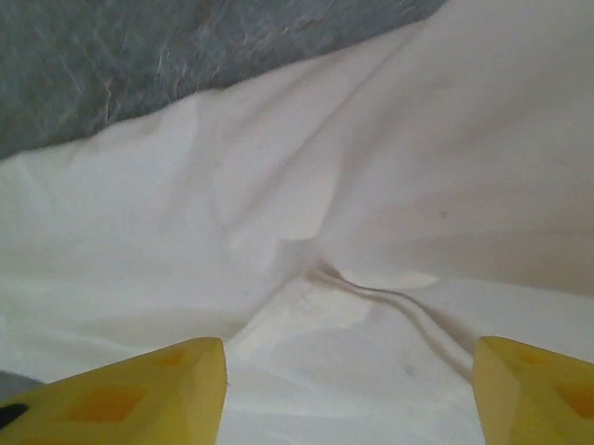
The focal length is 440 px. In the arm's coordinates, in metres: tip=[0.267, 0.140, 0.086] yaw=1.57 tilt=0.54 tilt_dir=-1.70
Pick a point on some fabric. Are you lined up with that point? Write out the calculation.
Fabric: at (447, 181)
Spot straight below the gripper: (453, 230)
Offset right in the image: about -0.003 m
Offset up in the image: about 0.018 m
Image right, in the arm's axes = (cos(yaw), sin(yaw)) = (cos(1.57), sin(1.57)) = (0.001, 1.000)
Image up, in the arm's axes = (-sin(yaw), cos(yaw)) = (-1.000, 0.001)
Move = offset right * image right + offset up * image up = -0.003 * (0.001, 1.000) + 0.018 * (-1.000, 0.001) = (-0.018, -0.003) m
New position = tip + move = (0.267, 0.140) + (-0.018, -0.003) = (0.249, 0.137) m
Distance to move = sqrt((-0.018)^2 + (-0.003)^2) = 0.018 m
Lined up (within 0.02 m)? 0.018 < 0.02, so yes
